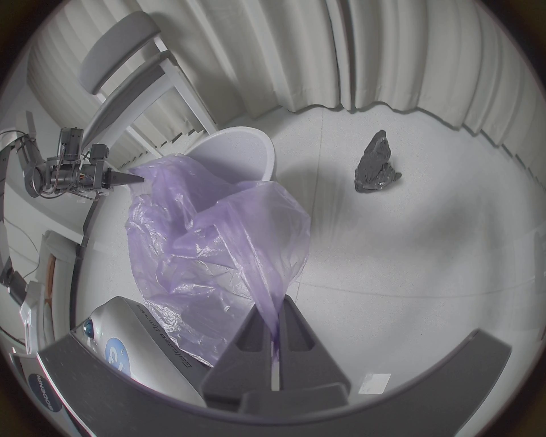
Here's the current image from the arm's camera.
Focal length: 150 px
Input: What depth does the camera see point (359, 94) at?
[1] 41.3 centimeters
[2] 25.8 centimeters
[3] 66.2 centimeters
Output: [1]
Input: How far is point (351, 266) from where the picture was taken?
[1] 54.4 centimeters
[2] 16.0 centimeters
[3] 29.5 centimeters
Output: [3]
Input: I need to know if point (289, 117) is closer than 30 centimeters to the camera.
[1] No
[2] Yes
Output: [1]
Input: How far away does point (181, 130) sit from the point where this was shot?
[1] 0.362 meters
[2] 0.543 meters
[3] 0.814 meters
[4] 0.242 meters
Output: [3]
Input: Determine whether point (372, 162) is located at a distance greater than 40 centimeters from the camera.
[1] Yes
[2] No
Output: [2]
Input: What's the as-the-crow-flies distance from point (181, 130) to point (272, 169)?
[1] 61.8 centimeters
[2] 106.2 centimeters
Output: [2]
